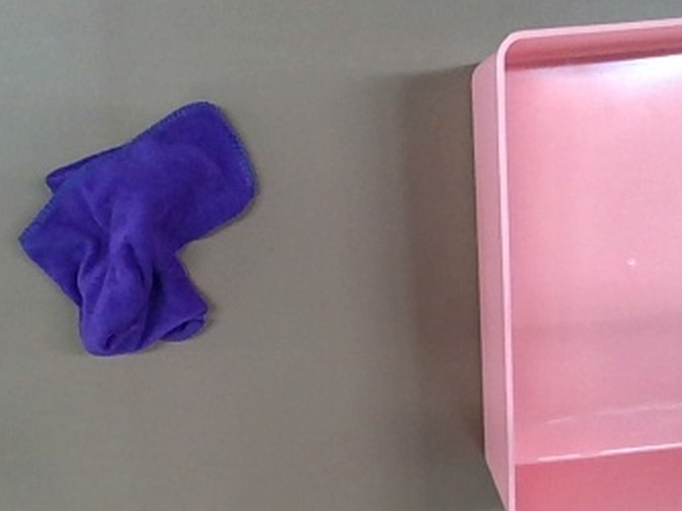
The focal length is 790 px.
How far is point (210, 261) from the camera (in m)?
0.567
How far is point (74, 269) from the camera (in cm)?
54.9
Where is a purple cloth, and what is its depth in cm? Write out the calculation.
Location: (123, 210)
Edges: (59, 285), (252, 189)
Span in the image = sqrt((252 - 59)^2 + (285 - 189)^2) = 216 px
Actual span: about 15.1 cm
Depth = focal length * actual span / span in the image = 790 * 15.1 / 216 = 55.2 cm
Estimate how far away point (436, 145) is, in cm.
54.8
